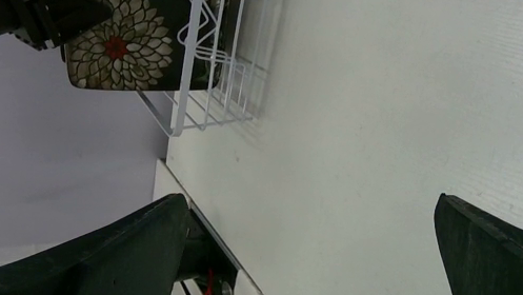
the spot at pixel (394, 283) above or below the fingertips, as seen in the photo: below
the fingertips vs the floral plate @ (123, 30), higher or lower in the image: lower
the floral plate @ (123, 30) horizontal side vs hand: left
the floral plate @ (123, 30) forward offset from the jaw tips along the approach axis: 0.34 metres
